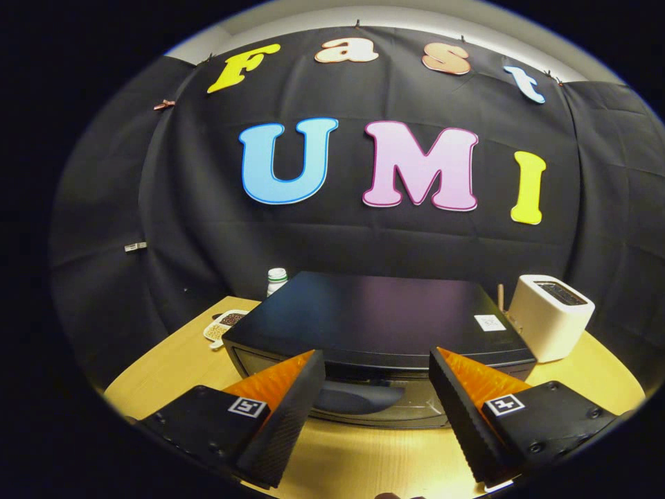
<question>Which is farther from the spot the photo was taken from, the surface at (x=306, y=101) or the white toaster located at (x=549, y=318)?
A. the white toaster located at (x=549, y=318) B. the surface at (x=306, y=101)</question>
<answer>B. the surface at (x=306, y=101)</answer>
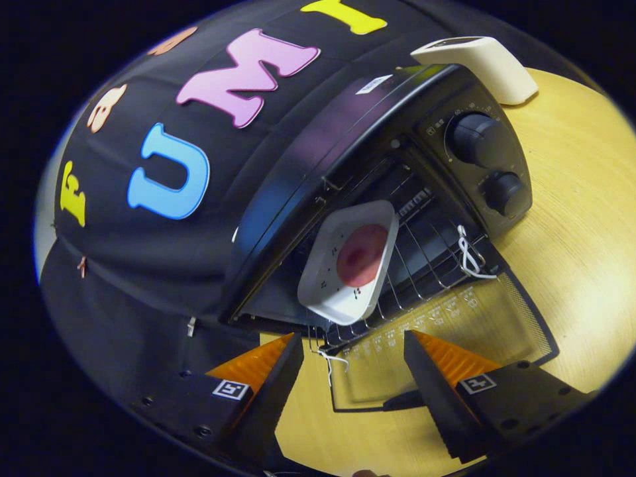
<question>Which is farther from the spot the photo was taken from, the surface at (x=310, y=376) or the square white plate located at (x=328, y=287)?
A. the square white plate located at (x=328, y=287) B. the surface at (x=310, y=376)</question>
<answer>B. the surface at (x=310, y=376)</answer>
